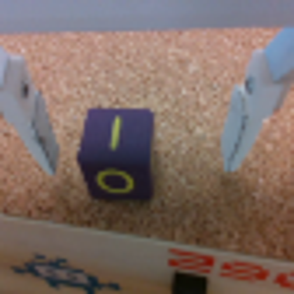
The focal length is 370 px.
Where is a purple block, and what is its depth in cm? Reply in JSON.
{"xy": [117, 152], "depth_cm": 17.6}
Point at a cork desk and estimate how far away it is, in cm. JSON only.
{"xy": [183, 71], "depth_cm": 26.1}
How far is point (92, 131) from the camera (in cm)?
18.3
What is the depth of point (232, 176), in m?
0.209
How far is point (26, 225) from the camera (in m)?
0.211
